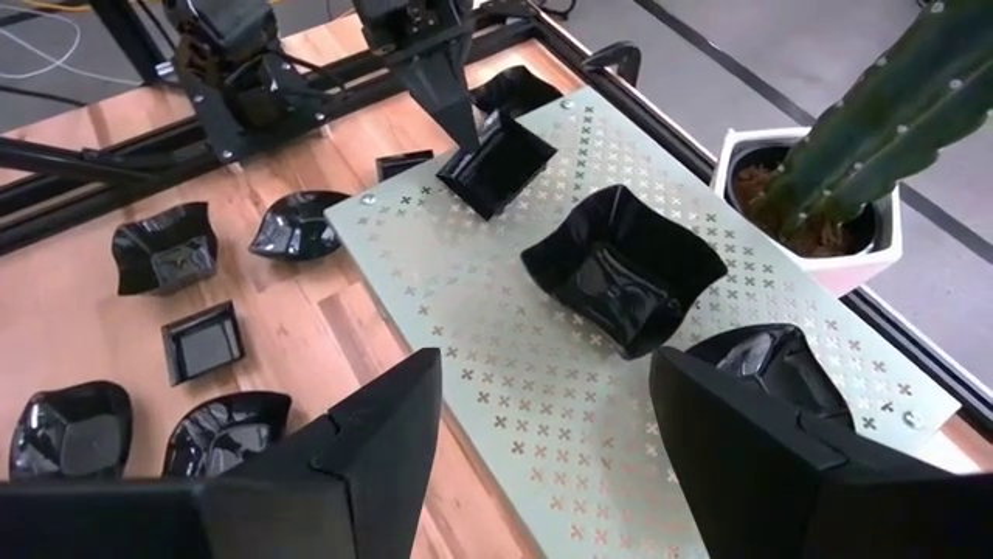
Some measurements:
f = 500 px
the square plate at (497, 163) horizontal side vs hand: Left
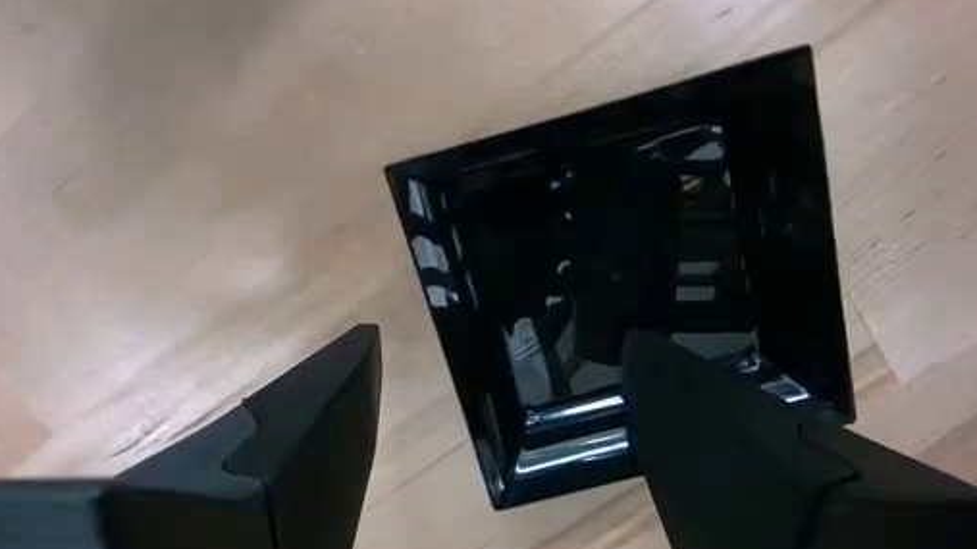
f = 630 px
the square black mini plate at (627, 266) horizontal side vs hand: Right
